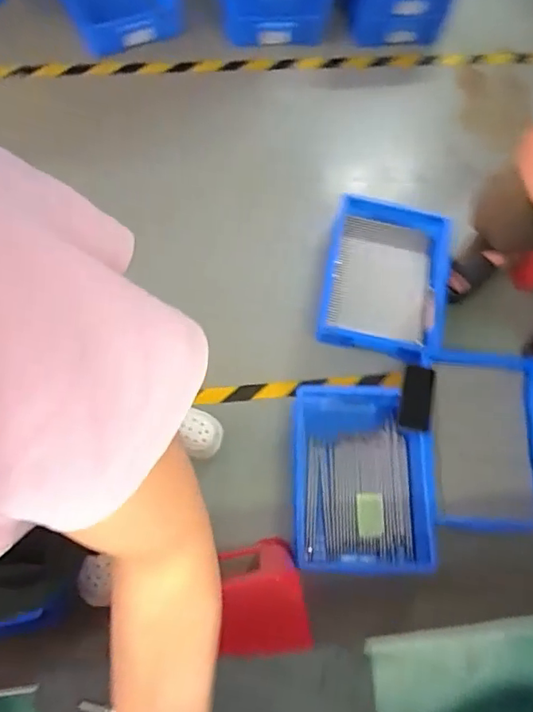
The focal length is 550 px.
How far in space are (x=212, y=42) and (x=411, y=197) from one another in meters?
0.73

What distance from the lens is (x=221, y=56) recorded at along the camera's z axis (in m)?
1.57

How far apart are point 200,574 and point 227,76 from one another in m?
1.56

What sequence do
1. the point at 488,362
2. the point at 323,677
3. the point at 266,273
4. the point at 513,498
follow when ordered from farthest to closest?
the point at 266,273 > the point at 488,362 > the point at 513,498 > the point at 323,677

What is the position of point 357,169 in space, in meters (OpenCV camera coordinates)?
(0.278, -0.569, 1.675)

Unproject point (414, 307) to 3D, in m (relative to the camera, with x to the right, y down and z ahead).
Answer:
(0.387, -0.126, 1.432)

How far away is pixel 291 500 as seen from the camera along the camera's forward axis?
47.78 inches

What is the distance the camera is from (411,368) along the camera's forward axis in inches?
53.37

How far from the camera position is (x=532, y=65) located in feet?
5.57

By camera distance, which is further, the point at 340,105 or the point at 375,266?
the point at 340,105

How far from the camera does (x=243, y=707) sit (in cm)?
50.8

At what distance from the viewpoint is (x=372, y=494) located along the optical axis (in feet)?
4.20

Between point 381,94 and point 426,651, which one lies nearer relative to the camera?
point 426,651

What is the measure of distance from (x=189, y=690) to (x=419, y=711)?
31.0 centimetres

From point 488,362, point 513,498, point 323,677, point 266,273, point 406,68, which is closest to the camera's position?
point 323,677

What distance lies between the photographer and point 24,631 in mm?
986

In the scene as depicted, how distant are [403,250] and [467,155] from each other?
0.39m

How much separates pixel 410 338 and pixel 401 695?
1.00 m

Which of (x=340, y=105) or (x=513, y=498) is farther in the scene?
(x=340, y=105)

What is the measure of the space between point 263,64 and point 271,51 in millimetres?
46

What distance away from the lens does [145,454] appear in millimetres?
211

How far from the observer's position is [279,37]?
5.134 ft

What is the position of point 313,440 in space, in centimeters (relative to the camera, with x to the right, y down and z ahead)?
(11.8, 20.8, 136.3)
